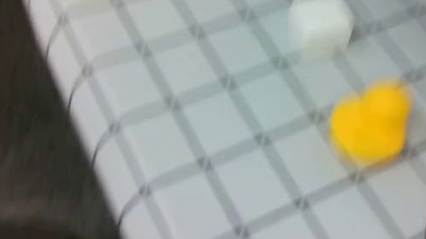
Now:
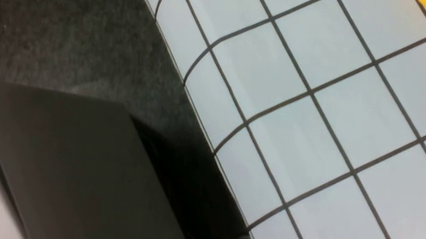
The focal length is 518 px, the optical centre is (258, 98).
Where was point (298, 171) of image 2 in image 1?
out of view
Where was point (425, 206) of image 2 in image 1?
out of view
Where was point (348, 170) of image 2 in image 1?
out of view
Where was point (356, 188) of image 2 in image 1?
out of view
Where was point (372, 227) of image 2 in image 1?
out of view
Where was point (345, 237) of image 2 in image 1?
out of view
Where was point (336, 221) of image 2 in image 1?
out of view
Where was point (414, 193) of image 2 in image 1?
out of view
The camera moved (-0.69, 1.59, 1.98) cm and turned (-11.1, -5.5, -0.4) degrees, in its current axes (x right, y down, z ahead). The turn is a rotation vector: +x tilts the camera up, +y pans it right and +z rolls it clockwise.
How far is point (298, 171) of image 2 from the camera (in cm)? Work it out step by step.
In image 1: out of view, so can't triangulate
Estimated depth ≈ 30.6 cm
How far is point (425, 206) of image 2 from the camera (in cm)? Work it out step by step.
In image 1: out of view, so can't triangulate
Estimated depth ≈ 30.1 cm
